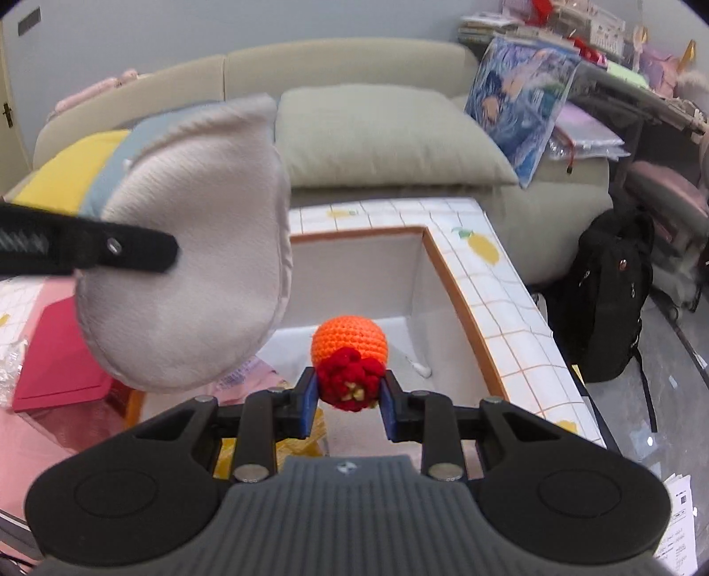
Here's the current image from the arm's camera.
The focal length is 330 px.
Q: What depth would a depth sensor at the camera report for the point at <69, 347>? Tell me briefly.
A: The camera is 0.179m from the point at <69, 347>.
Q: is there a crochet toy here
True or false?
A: true
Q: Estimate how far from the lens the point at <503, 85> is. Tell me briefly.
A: Roughly 0.574m from the viewpoint.
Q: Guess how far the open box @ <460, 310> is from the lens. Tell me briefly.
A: Its depth is about 0.214m.
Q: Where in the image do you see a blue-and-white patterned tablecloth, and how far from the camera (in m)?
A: I can't tell, because I don't see any blue-and-white patterned tablecloth.
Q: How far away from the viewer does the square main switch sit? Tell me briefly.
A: This photo doesn't show any square main switch.
